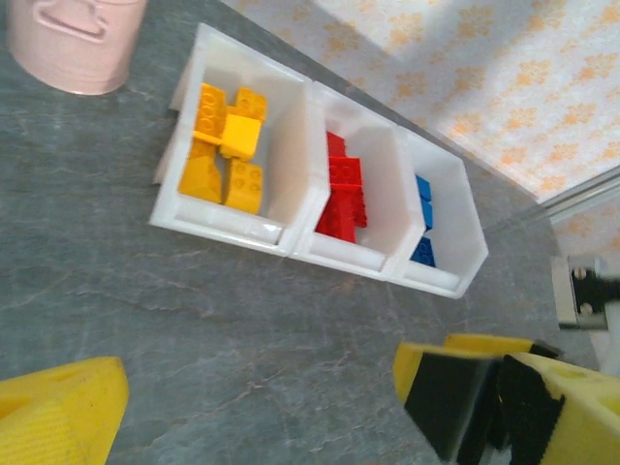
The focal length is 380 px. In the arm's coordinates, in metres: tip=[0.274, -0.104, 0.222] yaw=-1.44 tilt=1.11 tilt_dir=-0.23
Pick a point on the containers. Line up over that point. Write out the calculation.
Containers: at (291, 237)
Spot straight below the gripper: (122, 427)
Offset right in the picture ≈ 0.094 m
Offset up in the picture ≈ 0.150 m
Picture right, in the arm's axes = (cos(yaw), sin(yaw)) = (cos(-1.44), sin(-1.44)) = (0.130, -0.991)
Picture up, in the arm's axes = (-sin(yaw), cos(yaw)) = (0.991, 0.130)
Move = offset right × picture right + offset up × picture up = 0.094 × (0.130, -0.991) + 0.150 × (0.991, 0.130) = (0.161, -0.074) m
Goal = tip + move = (0.274, -0.104) + (0.161, -0.074) = (0.435, -0.178) m
Distance to move = √(0.161² + (-0.074)²) = 0.177 m
Lined up before the move (within 0.02 m)? 0.177 ≥ 0.02, so no
